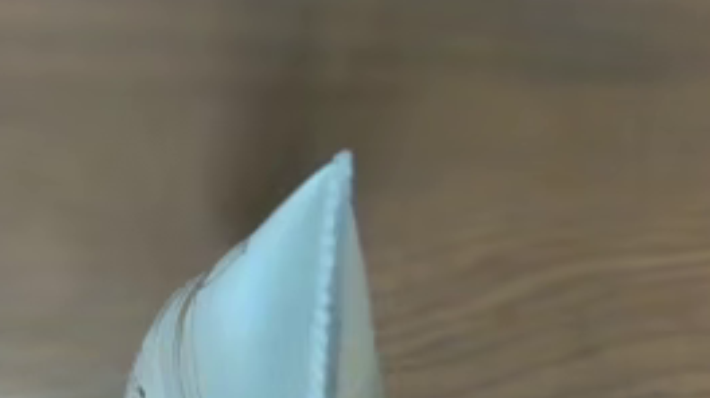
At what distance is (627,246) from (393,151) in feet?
0.317

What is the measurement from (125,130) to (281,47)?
0.215ft

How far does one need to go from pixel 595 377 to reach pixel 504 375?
0.116 feet

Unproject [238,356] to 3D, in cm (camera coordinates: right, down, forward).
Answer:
(-1.2, 1.6, 8.8)

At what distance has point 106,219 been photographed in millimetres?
309

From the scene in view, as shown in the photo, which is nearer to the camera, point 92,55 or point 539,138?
point 92,55

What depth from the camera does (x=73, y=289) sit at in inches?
11.97

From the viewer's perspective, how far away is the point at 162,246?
0.311m

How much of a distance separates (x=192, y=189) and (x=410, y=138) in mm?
83

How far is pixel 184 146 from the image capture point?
317 millimetres

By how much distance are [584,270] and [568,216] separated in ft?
0.070

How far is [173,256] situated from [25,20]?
0.102m

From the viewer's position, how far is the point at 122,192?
311 millimetres

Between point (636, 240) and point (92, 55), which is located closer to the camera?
point (92, 55)

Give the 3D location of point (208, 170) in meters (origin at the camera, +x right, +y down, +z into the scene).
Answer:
(-0.054, -0.010, 0.317)

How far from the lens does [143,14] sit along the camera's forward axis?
31.9 centimetres

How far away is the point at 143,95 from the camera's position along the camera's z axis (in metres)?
0.316

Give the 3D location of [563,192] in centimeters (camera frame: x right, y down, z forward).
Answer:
(7.8, -0.2, 34.1)

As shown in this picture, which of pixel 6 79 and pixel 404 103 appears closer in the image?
pixel 6 79

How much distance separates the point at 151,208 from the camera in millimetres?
312

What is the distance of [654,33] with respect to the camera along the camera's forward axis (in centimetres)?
35.5
